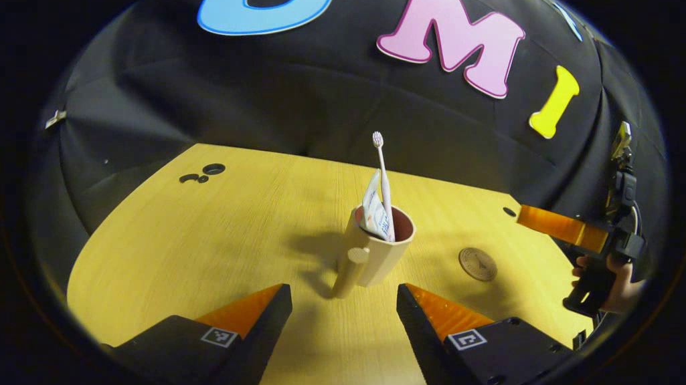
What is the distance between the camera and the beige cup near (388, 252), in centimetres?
20.5 centimetres
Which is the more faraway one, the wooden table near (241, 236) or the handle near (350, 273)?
the wooden table
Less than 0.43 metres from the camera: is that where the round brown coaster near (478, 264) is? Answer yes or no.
yes
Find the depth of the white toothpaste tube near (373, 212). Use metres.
0.189 metres
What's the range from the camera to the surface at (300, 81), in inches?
14.7 inches
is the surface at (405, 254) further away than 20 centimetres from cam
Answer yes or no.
yes
